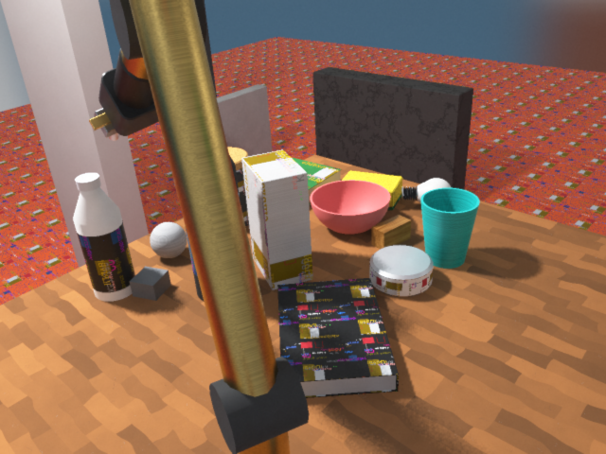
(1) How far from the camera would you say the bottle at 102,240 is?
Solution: 74.4 cm
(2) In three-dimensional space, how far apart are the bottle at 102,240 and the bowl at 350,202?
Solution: 42.3 cm
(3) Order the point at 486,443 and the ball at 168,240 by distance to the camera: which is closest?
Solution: The point at 486,443
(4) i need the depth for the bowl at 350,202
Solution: 97.6 cm
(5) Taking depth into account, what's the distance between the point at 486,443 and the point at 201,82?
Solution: 43.3 cm
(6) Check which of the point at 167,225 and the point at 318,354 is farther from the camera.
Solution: The point at 167,225
